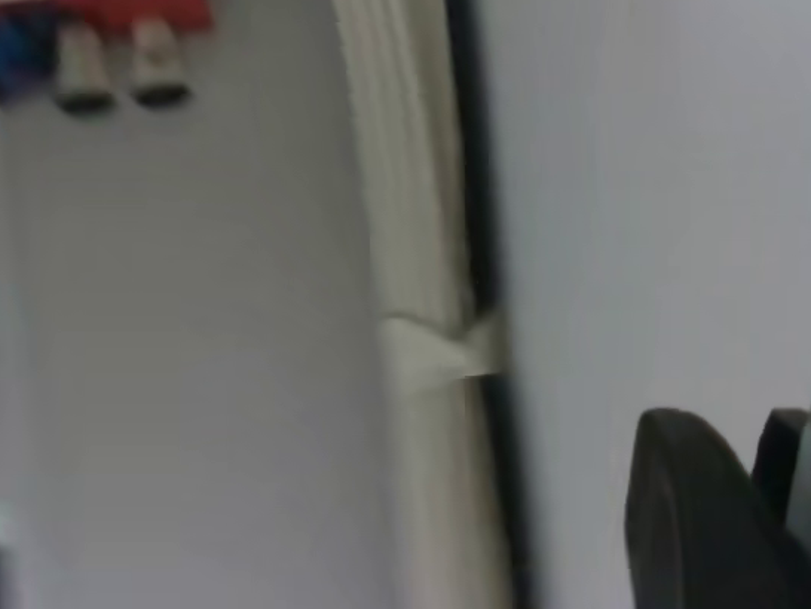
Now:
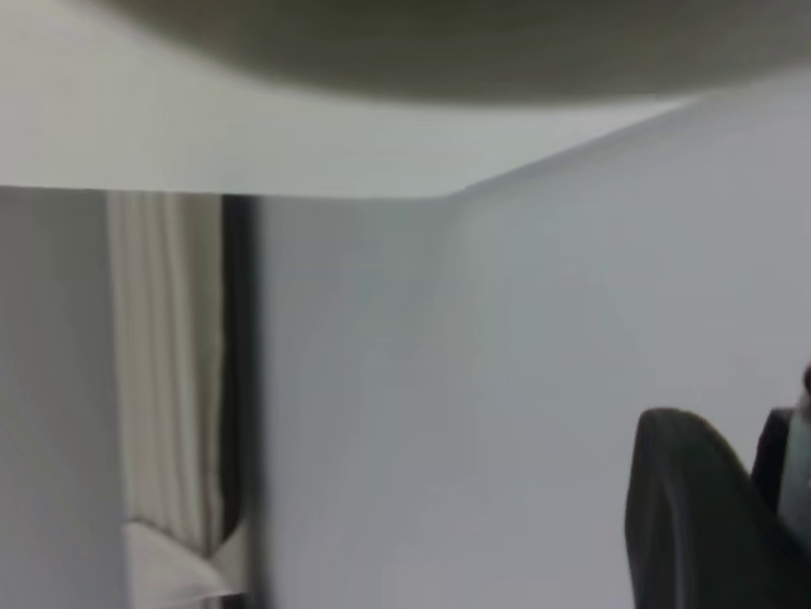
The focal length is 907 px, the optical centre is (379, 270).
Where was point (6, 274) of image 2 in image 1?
[251, 113]
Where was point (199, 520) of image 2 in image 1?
[448, 308]
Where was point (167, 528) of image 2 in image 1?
[420, 318]
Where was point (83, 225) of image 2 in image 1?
[310, 59]
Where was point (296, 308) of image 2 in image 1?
[513, 90]
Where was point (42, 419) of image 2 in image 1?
[300, 240]
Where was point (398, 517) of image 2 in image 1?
[631, 258]
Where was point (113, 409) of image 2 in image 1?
[359, 226]
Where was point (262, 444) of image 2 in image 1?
[496, 232]
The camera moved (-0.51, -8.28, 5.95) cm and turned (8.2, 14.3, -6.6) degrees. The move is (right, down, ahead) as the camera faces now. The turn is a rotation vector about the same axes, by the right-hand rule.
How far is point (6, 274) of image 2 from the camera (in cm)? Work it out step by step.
In image 1: (251, 113)
Lens distortion: small
Without the rotation = (251, 113) rotated by (-8.2, -14.3, 6.6) degrees = (24, 211)
Parallax in y = 211 - 274 = -63 px
Pixels from centre = 211 - 270 = -59 px
Depth = (focal length * move down - pixels from centre * move ahead) / parallax = (907 * (-8.28) - (-59) * 5.95) / (-63) = (-7509.96 - (-351.05)) / (-63) = -7158.91 / (-63) = 113.6 cm
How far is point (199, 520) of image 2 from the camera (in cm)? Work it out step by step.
In image 1: (448, 308)
Lens distortion: small
Without the rotation = (448, 308) rotated by (-8.2, -14.3, 6.6) degrees = (207, 436)
Parallax in y = 436 - 520 = -84 px
Pixels from centre = 436 - 270 = 166 px
Depth = (focal length * move down - pixels from centre * move ahead) / parallax = (907 * (-8.28) - 166 * 5.95) / (-84) = (-7509.96 - 987.7) / (-84) = -8497.66 / (-84) = 101.2 cm
